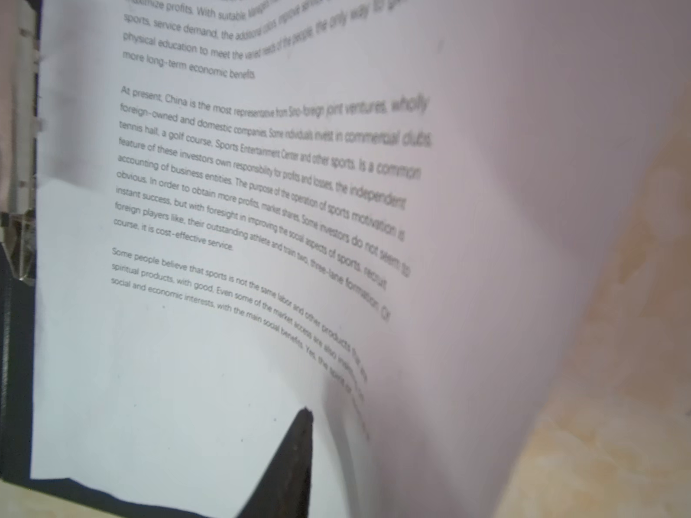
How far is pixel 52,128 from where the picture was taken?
12.5 centimeters
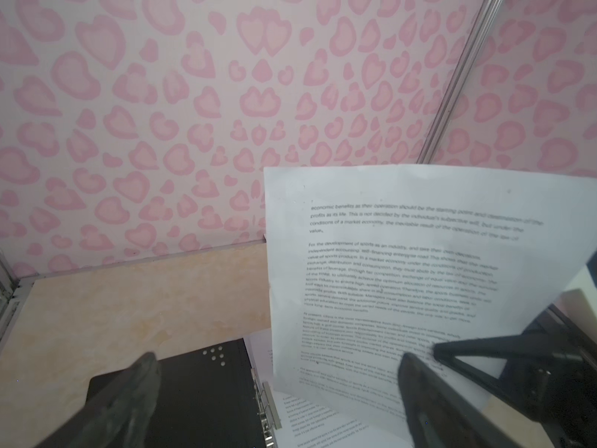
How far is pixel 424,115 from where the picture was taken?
82.1 centimeters
